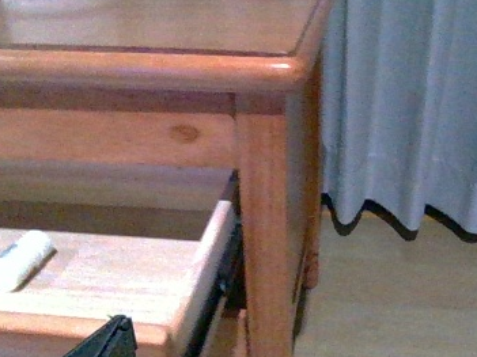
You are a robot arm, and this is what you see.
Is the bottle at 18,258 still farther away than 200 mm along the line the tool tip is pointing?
Yes.
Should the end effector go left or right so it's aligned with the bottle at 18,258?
left
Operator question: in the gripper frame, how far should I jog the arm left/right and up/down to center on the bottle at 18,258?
246 mm to the left; 182 mm down.
